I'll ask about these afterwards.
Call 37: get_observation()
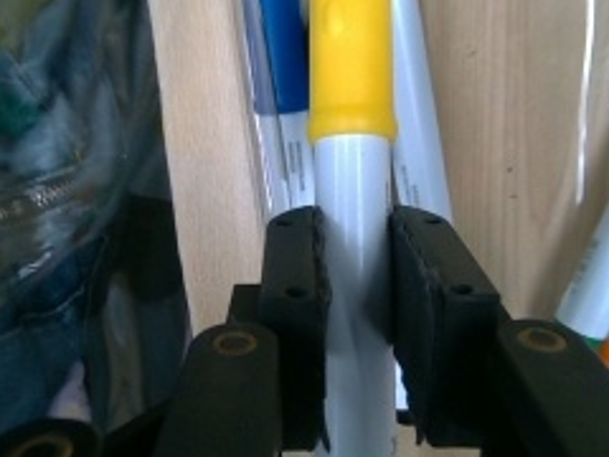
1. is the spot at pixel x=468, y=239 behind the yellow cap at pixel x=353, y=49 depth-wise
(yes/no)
Yes
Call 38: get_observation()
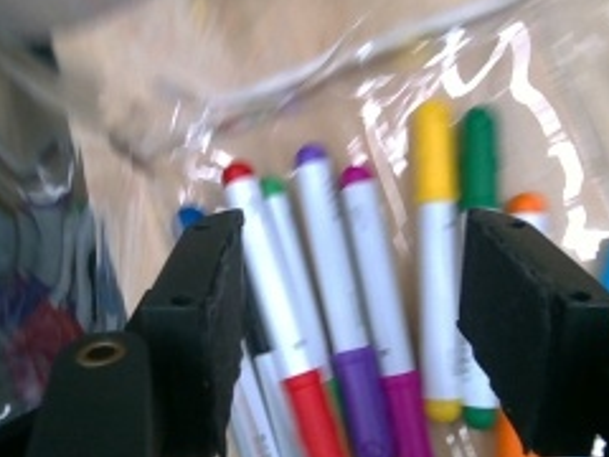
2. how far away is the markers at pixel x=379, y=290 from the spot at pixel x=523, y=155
3.6 inches
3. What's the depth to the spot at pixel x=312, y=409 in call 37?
3.1 inches
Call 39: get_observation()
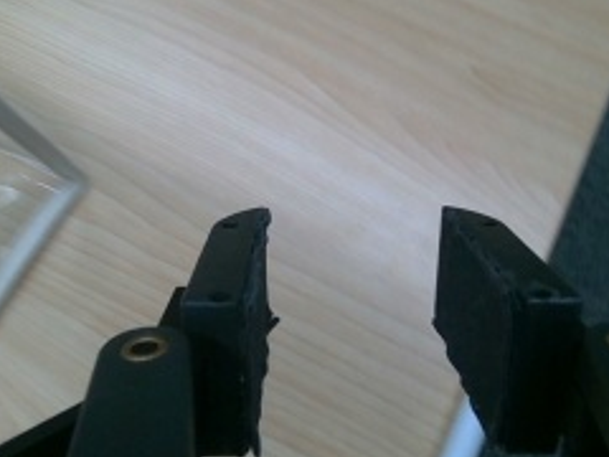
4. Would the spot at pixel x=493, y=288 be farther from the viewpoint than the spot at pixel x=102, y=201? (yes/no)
No
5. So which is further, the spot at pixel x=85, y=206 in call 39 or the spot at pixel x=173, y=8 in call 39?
The spot at pixel x=173, y=8 in call 39
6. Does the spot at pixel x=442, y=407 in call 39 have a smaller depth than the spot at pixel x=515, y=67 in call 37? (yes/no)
No
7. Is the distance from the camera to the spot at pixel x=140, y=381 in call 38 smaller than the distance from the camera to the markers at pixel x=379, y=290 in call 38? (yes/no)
Yes
